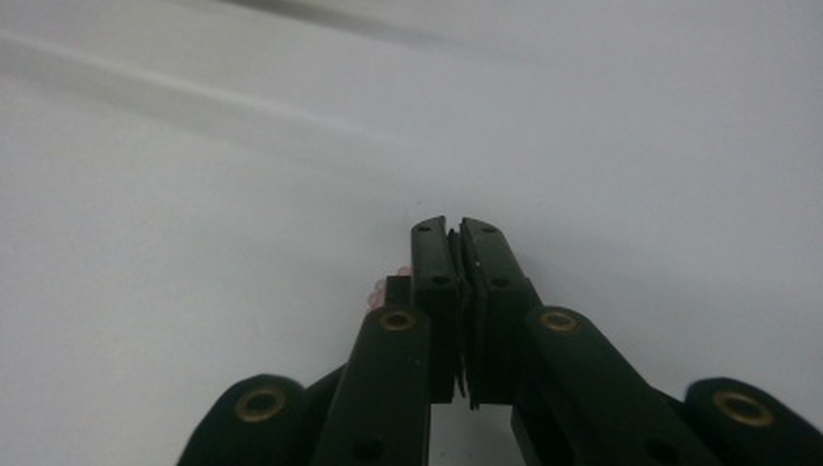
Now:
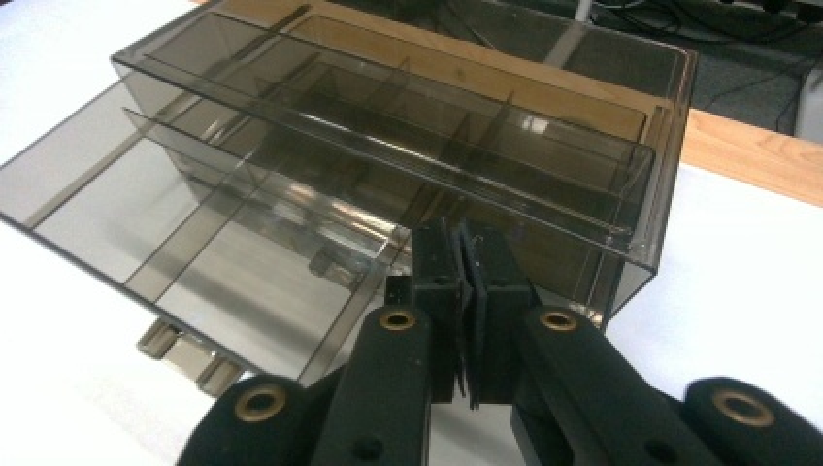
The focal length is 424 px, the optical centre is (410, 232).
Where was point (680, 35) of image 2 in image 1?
out of view
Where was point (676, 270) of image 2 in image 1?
out of view
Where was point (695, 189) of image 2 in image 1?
out of view
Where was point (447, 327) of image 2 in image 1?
on the gripper
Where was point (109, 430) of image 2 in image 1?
out of view
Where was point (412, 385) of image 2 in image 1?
on the gripper
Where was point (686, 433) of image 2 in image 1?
on the gripper
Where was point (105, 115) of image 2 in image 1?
out of view
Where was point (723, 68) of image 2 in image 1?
out of view
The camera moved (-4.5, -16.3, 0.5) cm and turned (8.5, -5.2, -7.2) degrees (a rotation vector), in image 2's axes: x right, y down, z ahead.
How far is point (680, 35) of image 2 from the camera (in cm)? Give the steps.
In image 1: out of view, so can't triangulate
Depth by eye ≈ 159.1 cm
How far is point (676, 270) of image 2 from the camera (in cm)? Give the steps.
In image 1: out of view, so can't triangulate
Depth by eye ≈ 24.2 cm
